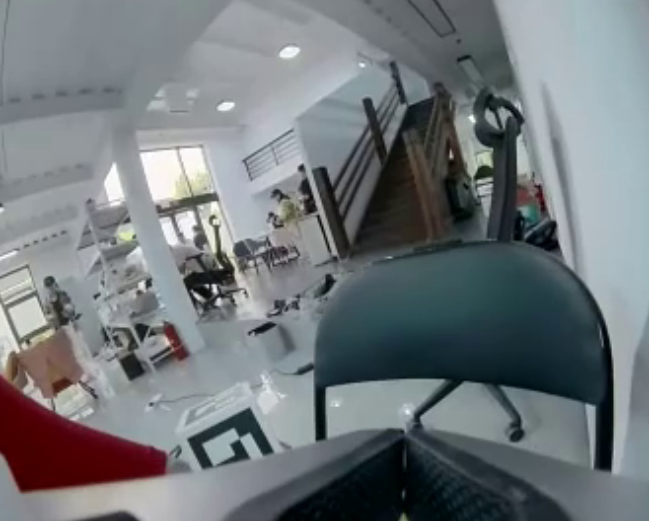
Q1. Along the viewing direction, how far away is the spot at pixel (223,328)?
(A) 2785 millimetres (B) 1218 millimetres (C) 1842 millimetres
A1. (A)

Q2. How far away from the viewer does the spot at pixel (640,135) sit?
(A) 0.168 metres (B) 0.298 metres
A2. (A)

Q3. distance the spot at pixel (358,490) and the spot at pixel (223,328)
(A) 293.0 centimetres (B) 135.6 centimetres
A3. (A)

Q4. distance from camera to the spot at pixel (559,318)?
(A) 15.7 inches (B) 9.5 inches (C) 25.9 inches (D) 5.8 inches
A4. (B)

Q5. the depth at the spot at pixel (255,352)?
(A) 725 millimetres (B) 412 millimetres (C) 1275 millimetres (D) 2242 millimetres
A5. (D)

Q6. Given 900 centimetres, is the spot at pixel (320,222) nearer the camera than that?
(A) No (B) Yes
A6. (B)

